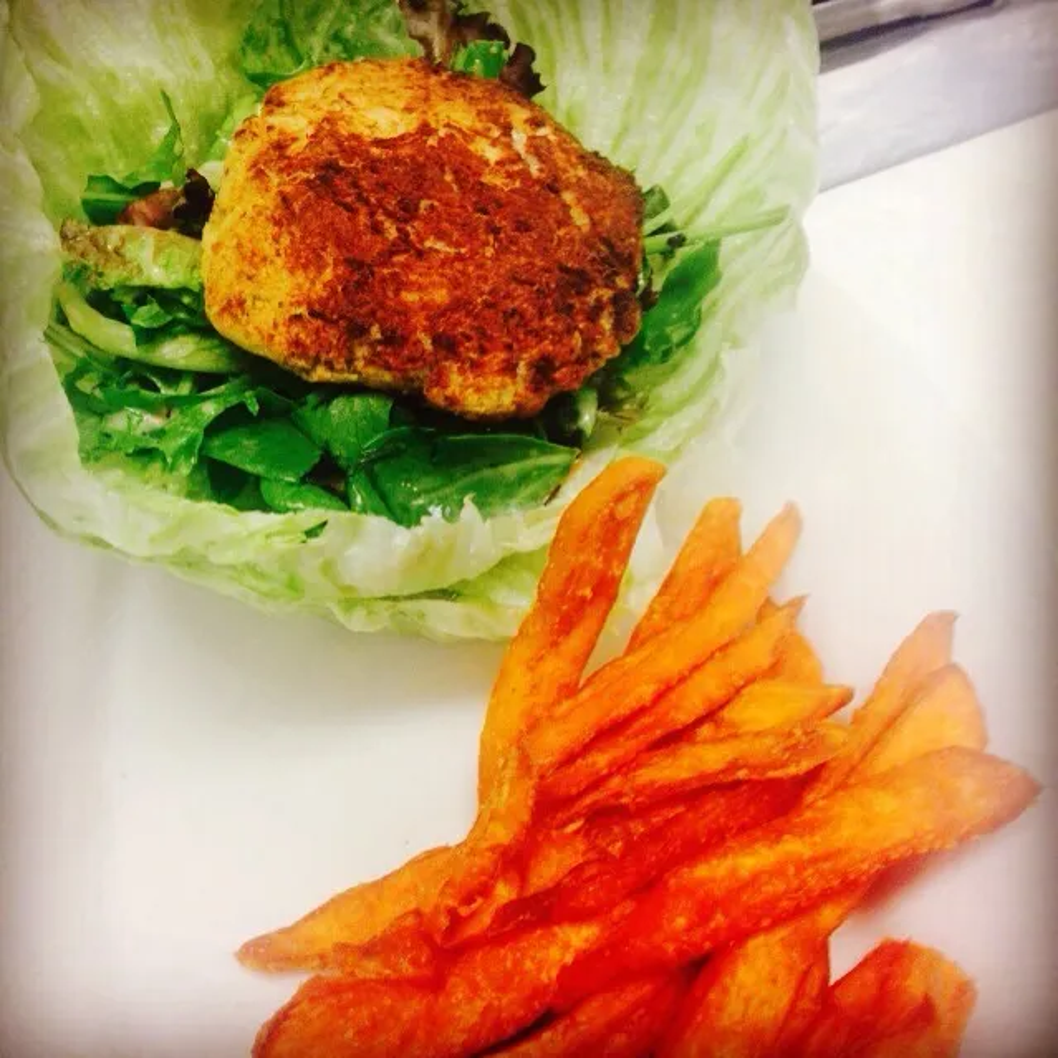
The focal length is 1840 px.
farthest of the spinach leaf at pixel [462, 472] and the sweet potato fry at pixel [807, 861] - The spinach leaf
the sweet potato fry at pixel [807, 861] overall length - 83mm
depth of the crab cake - 352mm
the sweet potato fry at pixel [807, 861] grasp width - 15mm
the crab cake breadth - 82mm
